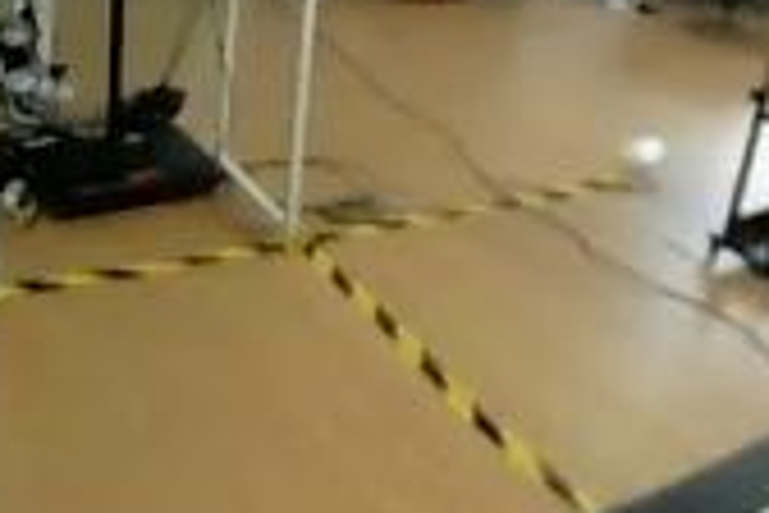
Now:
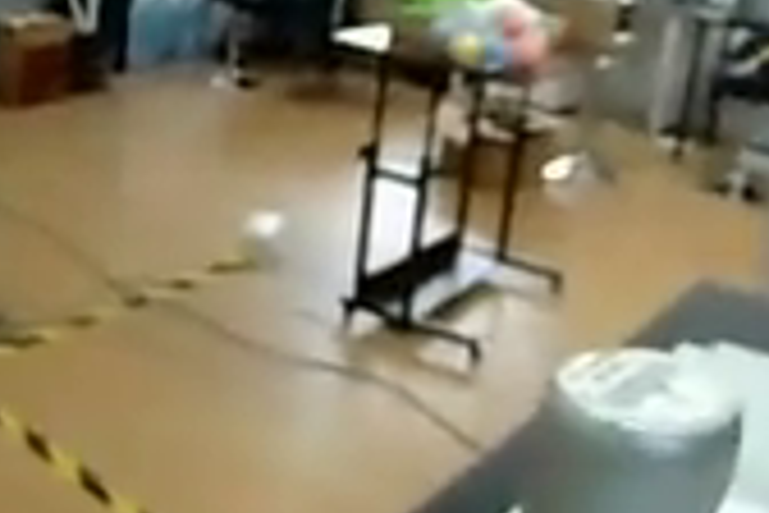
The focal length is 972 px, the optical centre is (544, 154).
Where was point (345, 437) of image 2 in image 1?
[686, 369]
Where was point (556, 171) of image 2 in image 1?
out of view
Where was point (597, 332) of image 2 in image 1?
out of view
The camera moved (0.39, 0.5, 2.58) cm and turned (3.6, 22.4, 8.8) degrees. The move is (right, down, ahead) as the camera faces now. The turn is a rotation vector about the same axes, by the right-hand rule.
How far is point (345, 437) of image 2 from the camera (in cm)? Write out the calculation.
Match in image 1: (686, 369)
Lens distortion: too large to triangulate
Estimated depth ≈ 192.9 cm
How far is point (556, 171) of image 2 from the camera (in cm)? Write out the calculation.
Match in image 1: out of view, so can't triangulate
Estimated depth ≈ 424.4 cm
